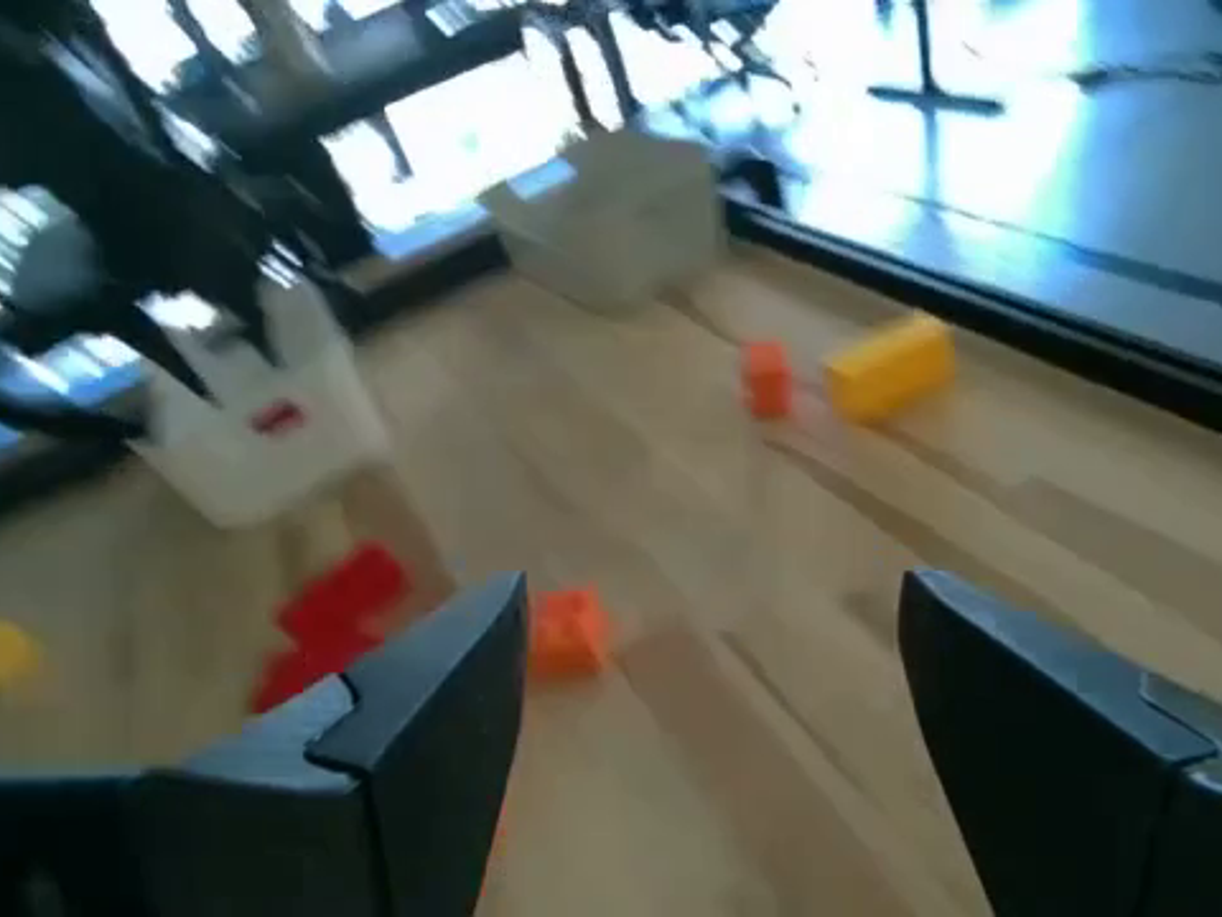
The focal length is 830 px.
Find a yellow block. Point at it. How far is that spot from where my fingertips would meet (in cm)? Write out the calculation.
Where the fingertips would meet: pixel (722, 602), depth ~ 10.9 cm
Yellow block: pixel (887, 370), depth ~ 43.1 cm
Forward = object depth - fingertip depth = 43.1 - 10.9 = 32.2 cm
Right of the fingertips ~ 11.7 cm
Down from the fingertips ~ -6.6 cm
Distance = sqrt(forward**2 + right**2 + down**2) = sqrt(32.2**2 + 11.7**2 + (-6.6)**2) = 34.9 cm
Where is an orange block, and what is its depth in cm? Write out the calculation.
Pixel: (568, 615)
Edges: (567, 592), (567, 676)
Apparent span = 676 - 592 = 84 px
Actual span ~ 3.6 cm
Depth = focal length * actual span / apparent span = 830 * 3.6 / 84 = 35.6 cm
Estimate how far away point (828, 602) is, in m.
0.351
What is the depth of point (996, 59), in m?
3.250
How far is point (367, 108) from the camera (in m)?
1.129
